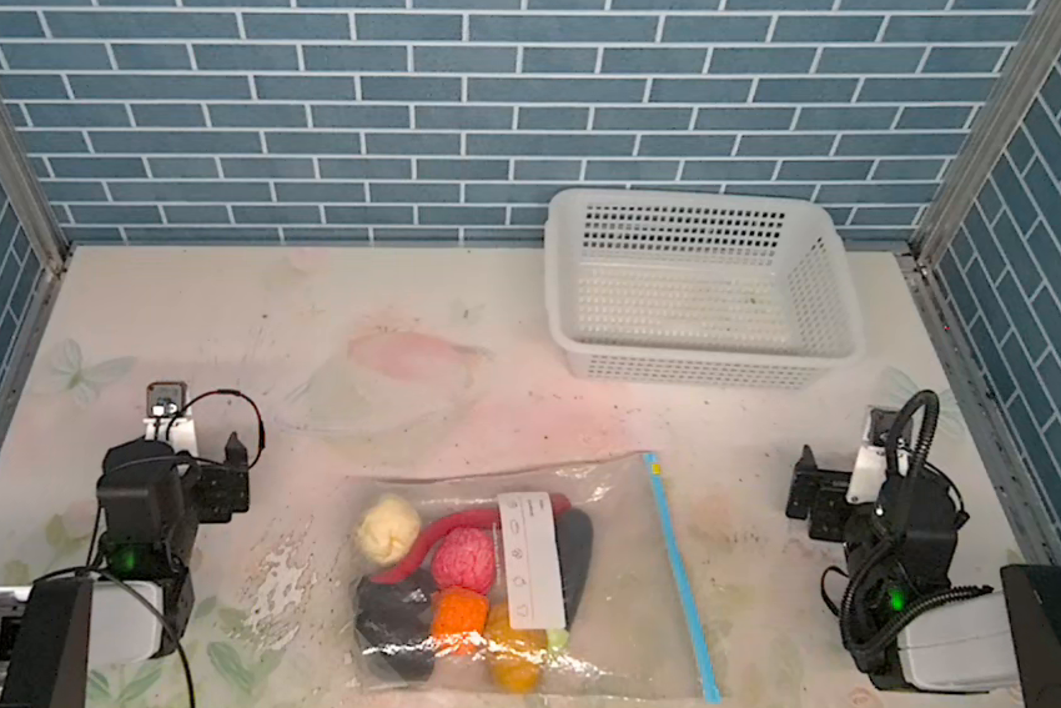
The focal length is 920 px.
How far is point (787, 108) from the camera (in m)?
1.105
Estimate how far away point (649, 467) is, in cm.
100.0
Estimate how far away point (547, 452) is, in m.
1.035
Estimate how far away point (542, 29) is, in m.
1.018
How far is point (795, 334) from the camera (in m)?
1.135
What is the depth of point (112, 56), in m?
1.051
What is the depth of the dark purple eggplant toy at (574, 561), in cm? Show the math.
Endpoints: (574, 506), (574, 616)
True span ≈ 11.5 cm
Span in the image = 616 - 506 = 110 px
Distance from the camera = focal length * true span / span in the image = 920 * 11.5 / 110 = 96.2 cm
